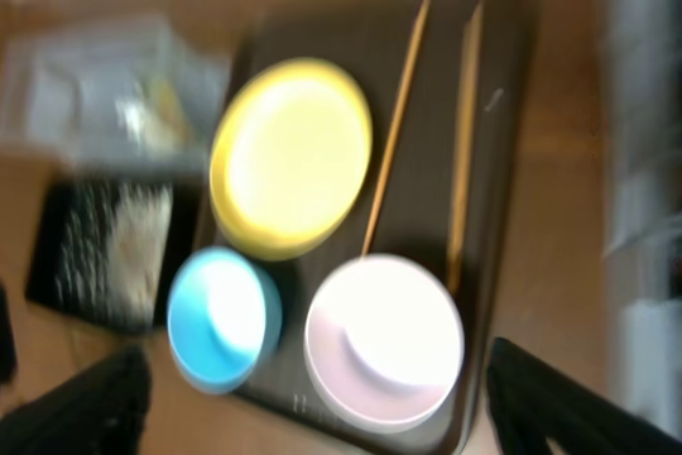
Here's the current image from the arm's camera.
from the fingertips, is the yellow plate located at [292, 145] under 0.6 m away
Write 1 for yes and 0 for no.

1

